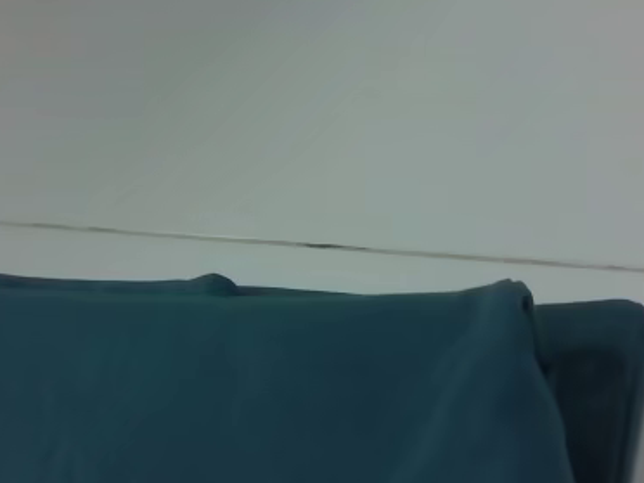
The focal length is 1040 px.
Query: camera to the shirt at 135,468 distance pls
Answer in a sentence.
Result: From the viewpoint of this photo, the shirt at 135,468 is 13.8 inches away.
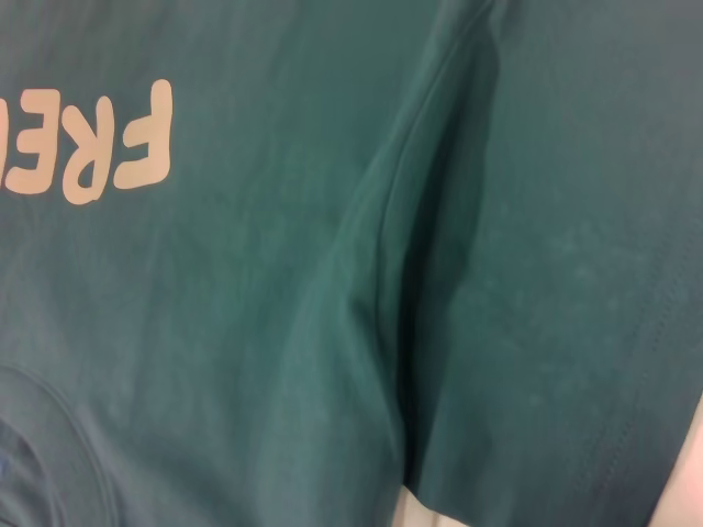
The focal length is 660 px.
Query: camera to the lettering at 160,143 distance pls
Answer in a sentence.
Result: From the viewpoint of this photo, the lettering at 160,143 is 11.7 inches away.
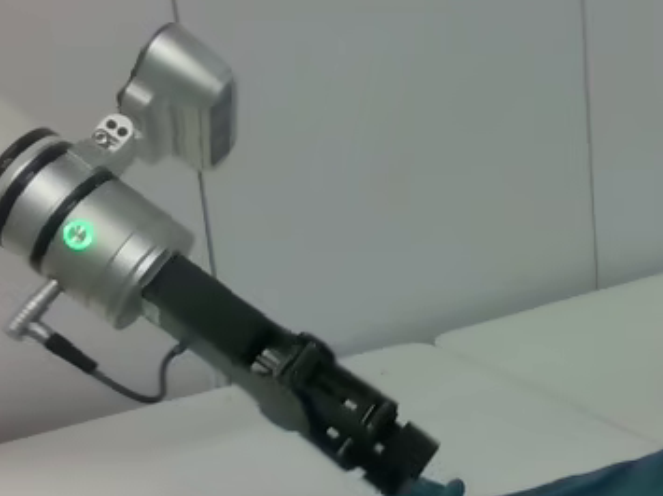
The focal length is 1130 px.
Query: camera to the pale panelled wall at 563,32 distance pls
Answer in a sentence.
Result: From the viewpoint of this photo, the pale panelled wall at 563,32 is 39.9 inches away.
